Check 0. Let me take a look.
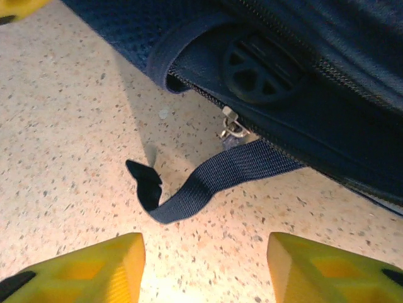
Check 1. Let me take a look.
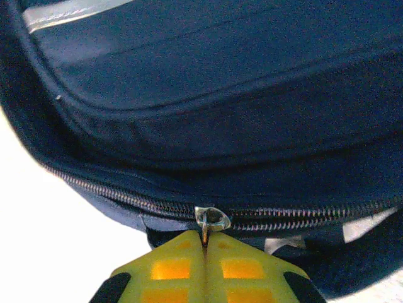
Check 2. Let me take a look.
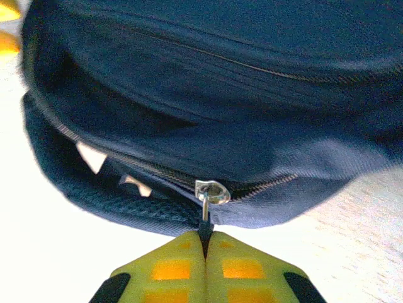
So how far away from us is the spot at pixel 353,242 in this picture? ~0.175m
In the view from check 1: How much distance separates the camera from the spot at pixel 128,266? ~0.066m
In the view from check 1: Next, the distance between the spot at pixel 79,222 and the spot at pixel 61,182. ~0.033m
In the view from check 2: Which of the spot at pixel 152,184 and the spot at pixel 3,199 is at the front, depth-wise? the spot at pixel 152,184
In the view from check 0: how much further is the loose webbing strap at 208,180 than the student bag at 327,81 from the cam ~0.072m
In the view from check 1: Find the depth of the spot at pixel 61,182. ~0.187m
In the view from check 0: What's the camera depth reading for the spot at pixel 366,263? ~0.066m
